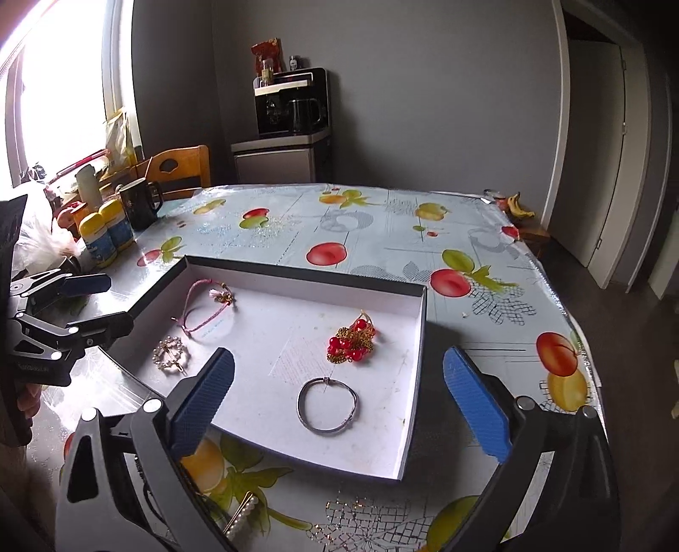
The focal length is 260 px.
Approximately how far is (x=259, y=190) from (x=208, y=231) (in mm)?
205

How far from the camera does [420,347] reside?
177mm

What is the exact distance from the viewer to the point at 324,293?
266mm

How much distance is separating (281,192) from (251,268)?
35.2cm

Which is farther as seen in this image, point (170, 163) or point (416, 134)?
point (416, 134)

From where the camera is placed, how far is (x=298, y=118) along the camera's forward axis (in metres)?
1.07

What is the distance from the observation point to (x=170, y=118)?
919mm

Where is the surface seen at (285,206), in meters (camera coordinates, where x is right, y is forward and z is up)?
(-0.101, 0.503, 0.146)

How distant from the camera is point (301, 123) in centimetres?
108.6

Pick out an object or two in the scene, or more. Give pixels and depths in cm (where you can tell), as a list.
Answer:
- bangle (328, 404)
- pearl clip (242, 515)
- black mug (137, 206): 47.2 cm

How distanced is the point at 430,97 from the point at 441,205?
3.078 feet

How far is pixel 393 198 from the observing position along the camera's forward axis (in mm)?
508

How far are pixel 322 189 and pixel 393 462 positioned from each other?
54.2 cm

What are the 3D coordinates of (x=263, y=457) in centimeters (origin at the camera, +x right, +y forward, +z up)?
(-5.2, 15.1, -12.8)

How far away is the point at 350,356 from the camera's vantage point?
21.5 cm

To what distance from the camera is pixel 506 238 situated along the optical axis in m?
0.37

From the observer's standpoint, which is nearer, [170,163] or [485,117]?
[170,163]

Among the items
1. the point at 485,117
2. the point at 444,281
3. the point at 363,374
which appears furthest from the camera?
the point at 485,117
